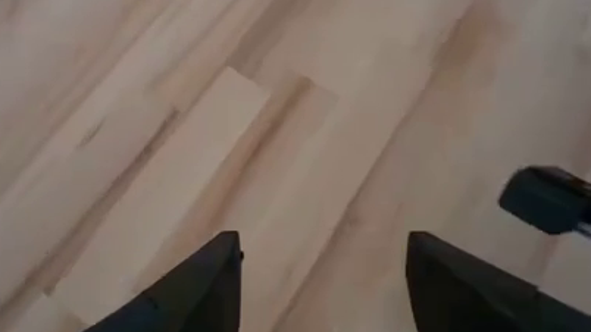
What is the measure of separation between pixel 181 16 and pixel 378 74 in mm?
163

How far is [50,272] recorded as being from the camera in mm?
312

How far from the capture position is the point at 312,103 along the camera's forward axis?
364mm

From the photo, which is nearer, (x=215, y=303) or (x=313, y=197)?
(x=215, y=303)

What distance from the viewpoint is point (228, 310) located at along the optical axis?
0.087 metres

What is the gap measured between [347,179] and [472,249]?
0.101 m

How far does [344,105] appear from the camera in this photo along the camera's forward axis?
0.365 metres

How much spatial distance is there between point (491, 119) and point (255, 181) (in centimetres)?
18.9

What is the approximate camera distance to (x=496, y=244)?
340 mm

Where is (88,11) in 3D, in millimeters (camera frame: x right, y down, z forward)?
(-165, -123, 376)

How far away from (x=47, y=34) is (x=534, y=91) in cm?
38.6

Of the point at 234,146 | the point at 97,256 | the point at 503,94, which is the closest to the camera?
the point at 97,256

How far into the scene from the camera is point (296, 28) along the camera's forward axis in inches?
15.10

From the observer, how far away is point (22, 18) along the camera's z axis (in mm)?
369

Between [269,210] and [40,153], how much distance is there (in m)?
0.170

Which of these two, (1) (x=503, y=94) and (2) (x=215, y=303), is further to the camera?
(1) (x=503, y=94)

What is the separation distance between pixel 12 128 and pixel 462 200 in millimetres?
332

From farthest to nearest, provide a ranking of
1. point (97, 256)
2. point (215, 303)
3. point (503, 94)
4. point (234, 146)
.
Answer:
1. point (503, 94)
2. point (234, 146)
3. point (97, 256)
4. point (215, 303)

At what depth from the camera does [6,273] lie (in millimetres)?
310

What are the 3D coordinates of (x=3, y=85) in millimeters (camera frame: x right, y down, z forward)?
(-219, -60, 351)

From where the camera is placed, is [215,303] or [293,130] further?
[293,130]

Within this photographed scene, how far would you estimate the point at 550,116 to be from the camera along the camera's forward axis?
0.375 meters

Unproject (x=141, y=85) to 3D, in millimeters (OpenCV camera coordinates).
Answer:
(-116, -61, 358)
